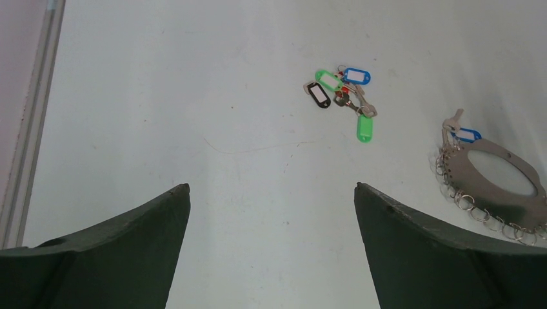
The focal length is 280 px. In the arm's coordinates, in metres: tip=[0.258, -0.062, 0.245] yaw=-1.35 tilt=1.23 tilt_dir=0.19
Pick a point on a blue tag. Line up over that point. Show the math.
Blue tag: pixel (467, 135)
Where the gripper would land: (263, 230)
Offset right in the picture ≈ 0.327 m
Offset up in the picture ≈ 0.147 m
Picture right, in the arm's axes = (cos(yaw), sin(yaw)) = (cos(-1.35), sin(-1.35)) = (0.219, -0.976)
Picture up, in the arm's axes = (-sin(yaw), cos(yaw)) = (0.976, 0.219)
Move = offset right × picture right + offset up × picture up = 0.327 × (0.219, -0.976) + 0.147 × (0.976, 0.219) = (0.215, -0.287) m
Goal = tip + move = (0.258, -0.062) + (0.215, -0.287) = (0.473, -0.349) m
Length of the move = √(0.215² + (-0.287)²) = 0.359 m
Lined up to begin with (within 0.02 m)? 0.359 ≥ 0.02, so no
